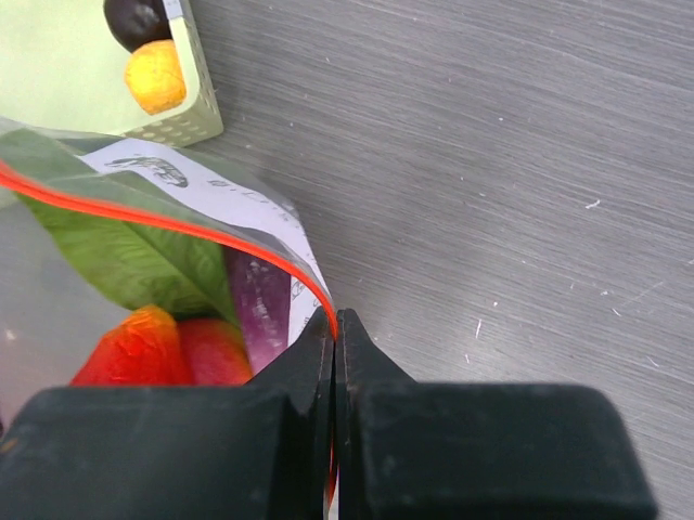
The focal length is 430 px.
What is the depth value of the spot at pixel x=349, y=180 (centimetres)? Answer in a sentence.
The spot at pixel x=349, y=180 sits about 36.4 centimeters away.
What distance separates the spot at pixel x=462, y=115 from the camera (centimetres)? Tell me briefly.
35.3 centimeters or so.
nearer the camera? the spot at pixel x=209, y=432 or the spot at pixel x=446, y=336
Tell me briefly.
Closer: the spot at pixel x=209, y=432
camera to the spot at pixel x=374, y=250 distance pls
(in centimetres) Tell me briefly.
Maybe 36.3 centimeters.
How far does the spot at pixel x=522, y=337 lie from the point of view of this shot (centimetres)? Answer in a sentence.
It's about 35.1 centimeters away.
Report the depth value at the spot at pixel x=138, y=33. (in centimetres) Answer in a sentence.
The spot at pixel x=138, y=33 sits about 33.4 centimeters away.
